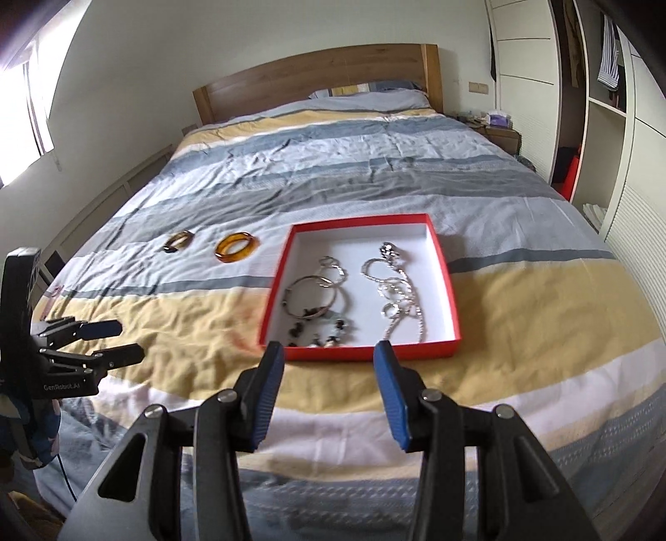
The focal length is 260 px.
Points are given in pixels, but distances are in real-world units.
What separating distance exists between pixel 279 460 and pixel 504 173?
720 mm

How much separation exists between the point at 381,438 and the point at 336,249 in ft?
0.872

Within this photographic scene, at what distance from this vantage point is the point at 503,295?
0.849ft

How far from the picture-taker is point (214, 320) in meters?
0.316

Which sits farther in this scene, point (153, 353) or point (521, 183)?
point (521, 183)

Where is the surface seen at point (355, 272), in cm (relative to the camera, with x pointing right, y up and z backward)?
(3.6, 1.1, -34.3)

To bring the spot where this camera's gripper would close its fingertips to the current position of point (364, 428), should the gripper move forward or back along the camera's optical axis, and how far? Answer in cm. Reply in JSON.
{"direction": "forward", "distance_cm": 6.0}

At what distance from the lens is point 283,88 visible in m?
1.431

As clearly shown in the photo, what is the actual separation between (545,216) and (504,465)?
0.508 meters

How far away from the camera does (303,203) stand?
1.672 ft

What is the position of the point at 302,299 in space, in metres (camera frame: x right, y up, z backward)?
(-0.033, -0.024, -0.326)

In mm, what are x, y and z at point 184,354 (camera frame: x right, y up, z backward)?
(-186, -95, -282)

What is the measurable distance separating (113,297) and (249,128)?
129.0cm

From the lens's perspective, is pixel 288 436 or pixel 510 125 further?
pixel 510 125

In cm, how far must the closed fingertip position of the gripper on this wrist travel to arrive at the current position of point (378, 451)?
12.5

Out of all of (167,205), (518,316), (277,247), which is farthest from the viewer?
(167,205)

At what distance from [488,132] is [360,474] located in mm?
1839

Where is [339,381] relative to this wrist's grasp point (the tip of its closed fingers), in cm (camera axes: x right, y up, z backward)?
(0.9, -6.2, -10.6)

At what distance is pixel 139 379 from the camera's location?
0.259 meters

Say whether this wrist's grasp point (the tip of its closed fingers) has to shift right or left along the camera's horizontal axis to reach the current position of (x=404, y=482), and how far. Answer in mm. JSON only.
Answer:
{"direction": "right", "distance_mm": 58}

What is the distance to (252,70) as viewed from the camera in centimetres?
133.7

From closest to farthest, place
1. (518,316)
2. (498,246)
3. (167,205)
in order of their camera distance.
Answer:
(518,316)
(498,246)
(167,205)

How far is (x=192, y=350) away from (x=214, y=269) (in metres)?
0.163

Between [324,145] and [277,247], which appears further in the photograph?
[324,145]

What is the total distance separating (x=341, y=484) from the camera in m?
0.159

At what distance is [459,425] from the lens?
60 mm

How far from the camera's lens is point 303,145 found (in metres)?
0.888
